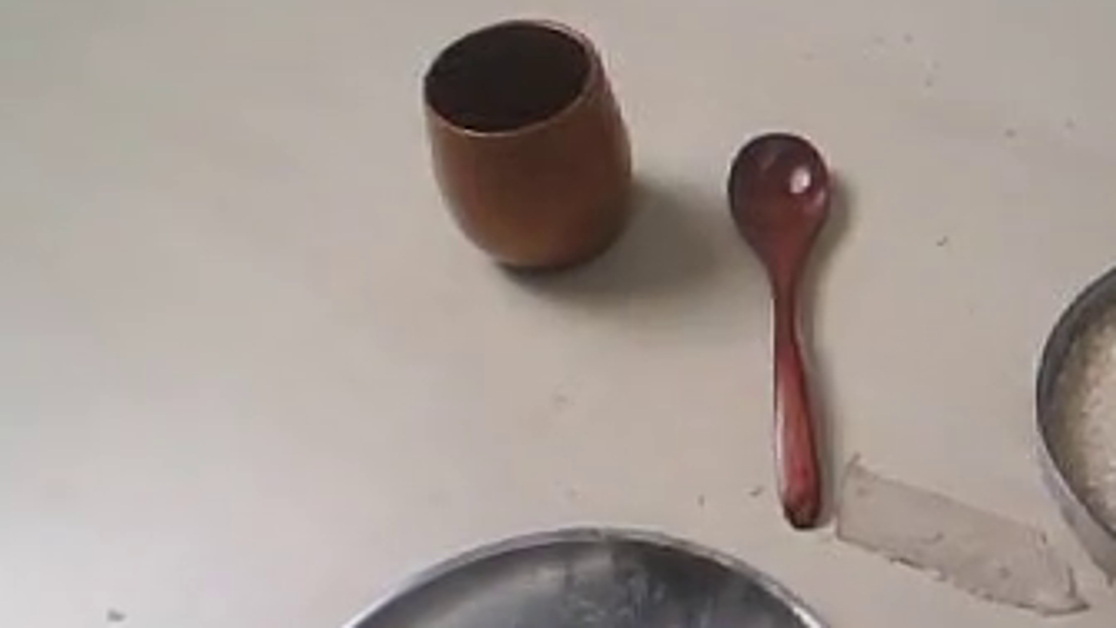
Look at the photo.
Suppose a caption reads 'the spoon at 778,174 appears on the right side of the cup at 526,137'. Is the caption in error?
no
Which direction, right or left as seen by the camera, moves the spoon at 778,174 horizontally farther from the cup at 526,137?
right
